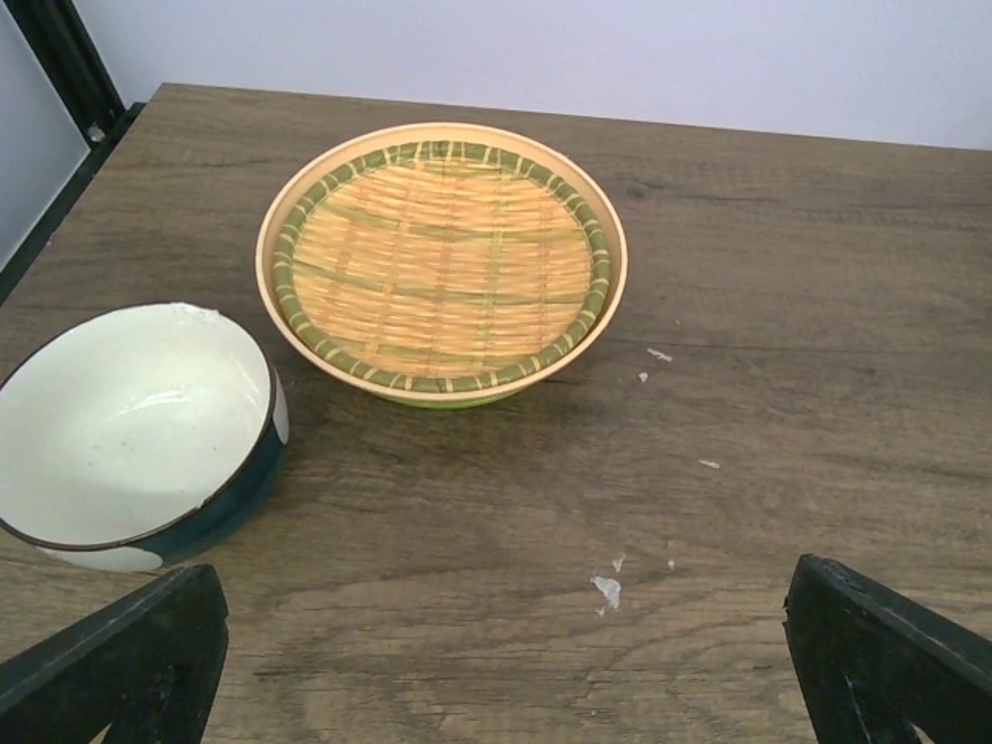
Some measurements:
**After giving the photo a quarter turn to the left, is the gripper above or below the cup? Answer in JSON.**
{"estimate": "above"}

**Which thirds line could the cup reach without crossing the centre of the frame: right or left? Answer in JSON.**
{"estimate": "left"}

